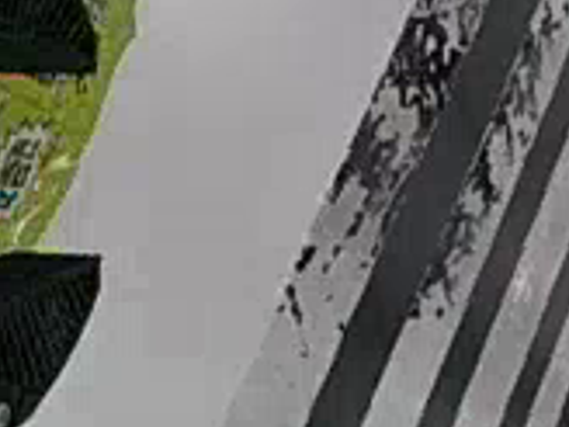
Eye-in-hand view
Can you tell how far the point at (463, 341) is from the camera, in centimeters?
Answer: Depth: 284 centimeters.
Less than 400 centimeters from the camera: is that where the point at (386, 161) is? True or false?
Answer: true
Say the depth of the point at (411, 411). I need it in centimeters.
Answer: I'd say 267 centimeters.
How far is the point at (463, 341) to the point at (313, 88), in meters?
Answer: Around 2.45 meters.
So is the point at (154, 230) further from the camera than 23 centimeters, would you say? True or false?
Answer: true
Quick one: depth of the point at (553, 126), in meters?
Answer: The depth is 2.94 meters.
